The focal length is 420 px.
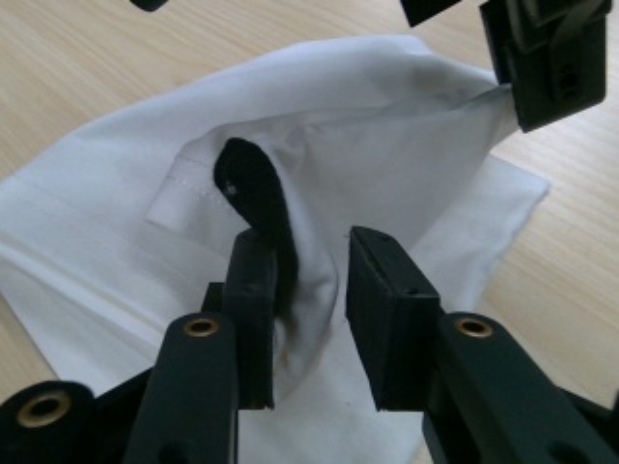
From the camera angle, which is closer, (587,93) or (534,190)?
(587,93)

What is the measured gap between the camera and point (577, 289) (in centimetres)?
17.2

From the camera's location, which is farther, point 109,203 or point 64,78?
point 64,78

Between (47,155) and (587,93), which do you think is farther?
(47,155)

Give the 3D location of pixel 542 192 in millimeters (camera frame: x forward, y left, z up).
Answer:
(202, -106, 18)

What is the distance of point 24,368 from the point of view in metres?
0.132

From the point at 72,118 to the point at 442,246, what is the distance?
0.627 ft

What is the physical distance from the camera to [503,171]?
0.205 m

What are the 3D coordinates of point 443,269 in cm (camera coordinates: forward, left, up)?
(16.8, -5.2, -1.5)

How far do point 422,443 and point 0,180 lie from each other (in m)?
0.202

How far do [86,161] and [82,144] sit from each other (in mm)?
13

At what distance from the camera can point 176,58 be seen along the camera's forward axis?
24.6cm

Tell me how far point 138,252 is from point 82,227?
0.032 metres

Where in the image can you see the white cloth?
(182, 240)

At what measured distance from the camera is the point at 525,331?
0.159m

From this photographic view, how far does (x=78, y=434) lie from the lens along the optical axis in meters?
0.049

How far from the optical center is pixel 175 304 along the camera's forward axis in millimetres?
139

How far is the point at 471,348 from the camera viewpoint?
0.066 metres
